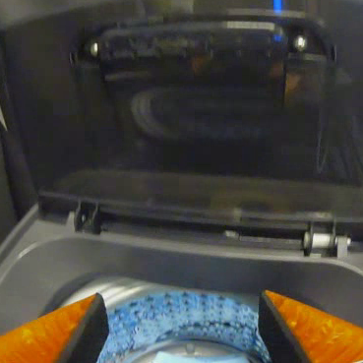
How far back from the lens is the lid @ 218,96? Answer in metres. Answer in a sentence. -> From the lens, the lid @ 218,96 is about 0.227 metres away.
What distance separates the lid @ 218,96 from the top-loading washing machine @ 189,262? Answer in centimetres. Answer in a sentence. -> From the lid @ 218,96 to the top-loading washing machine @ 189,262 it is 15.3 centimetres.
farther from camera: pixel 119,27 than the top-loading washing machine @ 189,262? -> Nope
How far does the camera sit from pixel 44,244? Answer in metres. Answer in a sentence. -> The camera is separated from pixel 44,244 by 0.262 metres.
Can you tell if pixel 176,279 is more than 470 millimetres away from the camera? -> Nope
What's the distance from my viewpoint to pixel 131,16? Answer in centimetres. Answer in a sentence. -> The estimated depth of pixel 131,16 from the camera is 20.2 centimetres.
